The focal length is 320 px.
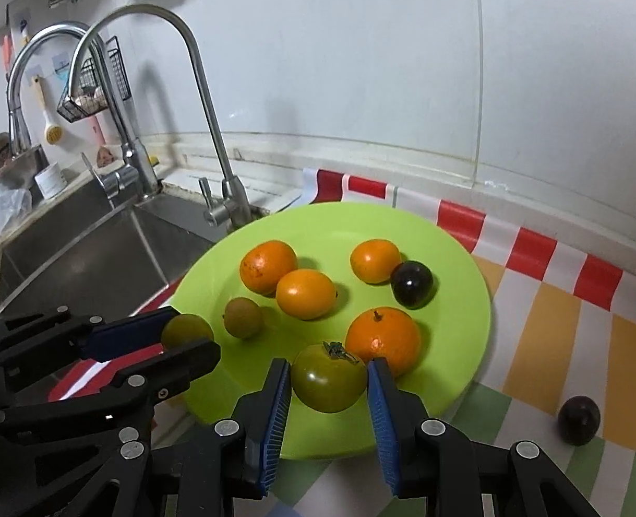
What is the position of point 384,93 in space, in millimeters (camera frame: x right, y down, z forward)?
(58, -150, 259)

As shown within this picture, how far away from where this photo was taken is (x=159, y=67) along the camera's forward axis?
0.436 metres

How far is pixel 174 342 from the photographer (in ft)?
0.487

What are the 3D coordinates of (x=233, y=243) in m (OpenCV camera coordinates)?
(-0.073, -0.014, 0.272)

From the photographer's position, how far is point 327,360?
0.113 m

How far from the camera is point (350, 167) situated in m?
0.315

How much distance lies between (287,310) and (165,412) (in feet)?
0.346

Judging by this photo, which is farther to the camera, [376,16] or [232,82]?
[232,82]

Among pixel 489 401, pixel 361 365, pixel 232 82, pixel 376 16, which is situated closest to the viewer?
pixel 361 365

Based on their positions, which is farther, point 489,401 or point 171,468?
point 489,401

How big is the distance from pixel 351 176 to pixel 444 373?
220 millimetres

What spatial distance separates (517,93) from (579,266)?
0.144m

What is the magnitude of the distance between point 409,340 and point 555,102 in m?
0.204

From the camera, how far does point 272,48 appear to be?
11.65 inches

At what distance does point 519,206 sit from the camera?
0.728 feet

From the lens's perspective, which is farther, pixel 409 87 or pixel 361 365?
pixel 409 87

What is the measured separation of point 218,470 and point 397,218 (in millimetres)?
239

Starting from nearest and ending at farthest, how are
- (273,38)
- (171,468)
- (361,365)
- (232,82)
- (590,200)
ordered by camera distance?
(171,468) < (361,365) < (590,200) < (273,38) < (232,82)

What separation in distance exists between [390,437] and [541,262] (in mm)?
218

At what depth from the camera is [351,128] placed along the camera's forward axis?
0.305 m

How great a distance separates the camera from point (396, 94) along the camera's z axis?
0.252m

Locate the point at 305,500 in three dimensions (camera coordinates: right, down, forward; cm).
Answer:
(-0.7, 11.7, 12.4)

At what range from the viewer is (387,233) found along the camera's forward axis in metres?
0.258
